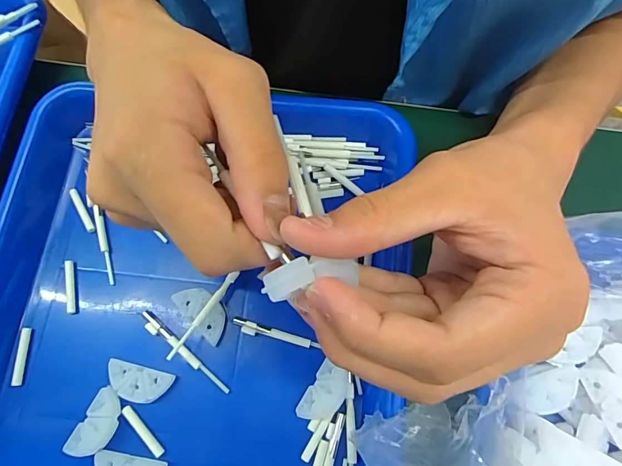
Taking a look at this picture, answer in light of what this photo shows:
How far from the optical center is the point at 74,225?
26.9 centimetres

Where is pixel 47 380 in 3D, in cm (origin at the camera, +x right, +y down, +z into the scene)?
(-15.7, 8.7, 23.4)

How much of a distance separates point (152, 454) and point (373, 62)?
0.26m

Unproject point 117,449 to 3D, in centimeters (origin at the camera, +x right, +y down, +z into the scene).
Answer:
(-10.7, 12.0, 21.9)

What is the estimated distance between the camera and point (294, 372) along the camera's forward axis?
235 millimetres

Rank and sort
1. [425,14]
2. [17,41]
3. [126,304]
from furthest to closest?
1. [17,41]
2. [126,304]
3. [425,14]

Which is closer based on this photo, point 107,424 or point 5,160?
point 107,424

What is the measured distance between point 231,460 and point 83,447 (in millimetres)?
81

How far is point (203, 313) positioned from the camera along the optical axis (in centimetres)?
23.4

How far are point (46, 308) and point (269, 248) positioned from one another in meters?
0.19

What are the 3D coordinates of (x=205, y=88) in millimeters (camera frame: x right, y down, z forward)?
(-39, -52, 150)

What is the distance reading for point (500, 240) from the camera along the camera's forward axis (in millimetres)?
140

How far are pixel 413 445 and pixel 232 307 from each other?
130 mm

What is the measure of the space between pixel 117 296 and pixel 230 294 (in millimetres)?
74

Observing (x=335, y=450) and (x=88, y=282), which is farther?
(x=88, y=282)

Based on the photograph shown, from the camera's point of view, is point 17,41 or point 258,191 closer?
point 258,191

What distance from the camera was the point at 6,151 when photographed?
0.873 ft

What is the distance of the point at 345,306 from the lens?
12.5cm

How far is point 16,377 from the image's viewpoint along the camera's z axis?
233 millimetres

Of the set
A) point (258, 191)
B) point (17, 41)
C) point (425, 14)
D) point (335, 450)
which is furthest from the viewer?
point (17, 41)

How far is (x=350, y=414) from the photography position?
0.23 m

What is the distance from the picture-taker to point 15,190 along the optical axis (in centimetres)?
25.0

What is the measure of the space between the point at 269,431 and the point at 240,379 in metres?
0.03
